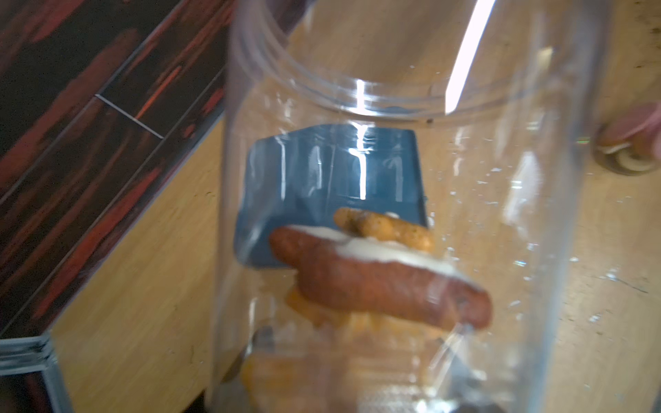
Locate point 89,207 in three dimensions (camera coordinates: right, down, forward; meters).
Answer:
(-0.445, -0.003, 0.412)

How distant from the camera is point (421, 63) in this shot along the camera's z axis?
0.39 meters

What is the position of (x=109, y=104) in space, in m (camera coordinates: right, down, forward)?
(-0.373, -0.159, 0.377)

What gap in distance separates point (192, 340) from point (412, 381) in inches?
12.62

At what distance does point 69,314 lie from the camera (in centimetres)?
42.7

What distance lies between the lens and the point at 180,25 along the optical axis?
0.40 m

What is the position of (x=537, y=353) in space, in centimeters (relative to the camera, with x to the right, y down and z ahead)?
(20.0, 13.7, 23.2)

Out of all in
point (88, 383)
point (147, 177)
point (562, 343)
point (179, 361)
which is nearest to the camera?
point (562, 343)

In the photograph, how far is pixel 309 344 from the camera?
0.467 feet

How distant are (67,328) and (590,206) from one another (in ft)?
2.68

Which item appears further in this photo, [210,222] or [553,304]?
[210,222]

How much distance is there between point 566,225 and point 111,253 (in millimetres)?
729

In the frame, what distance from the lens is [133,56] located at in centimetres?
37.4

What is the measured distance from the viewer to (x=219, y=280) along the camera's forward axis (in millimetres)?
352

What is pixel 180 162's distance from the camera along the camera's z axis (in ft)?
1.60

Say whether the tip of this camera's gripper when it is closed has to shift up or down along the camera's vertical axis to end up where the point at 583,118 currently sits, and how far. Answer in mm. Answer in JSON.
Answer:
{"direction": "up", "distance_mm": 160}

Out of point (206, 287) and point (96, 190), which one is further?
point (96, 190)

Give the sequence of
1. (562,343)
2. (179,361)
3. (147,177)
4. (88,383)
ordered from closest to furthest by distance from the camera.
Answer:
(562,343) → (179,361) → (88,383) → (147,177)

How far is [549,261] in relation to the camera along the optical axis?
25.5cm

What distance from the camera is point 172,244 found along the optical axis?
0.41 m

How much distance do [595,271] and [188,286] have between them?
1.738 ft

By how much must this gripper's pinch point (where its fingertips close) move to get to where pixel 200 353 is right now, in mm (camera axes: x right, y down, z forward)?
(-197, 142, 234)

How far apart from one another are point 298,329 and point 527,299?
0.808ft

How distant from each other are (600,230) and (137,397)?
62.7 cm

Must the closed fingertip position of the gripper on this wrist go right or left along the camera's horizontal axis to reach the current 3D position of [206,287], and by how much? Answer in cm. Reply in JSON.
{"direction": "left", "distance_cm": 20.8}

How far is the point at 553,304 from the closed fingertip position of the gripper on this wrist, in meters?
0.27

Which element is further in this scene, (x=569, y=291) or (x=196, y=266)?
(x=196, y=266)
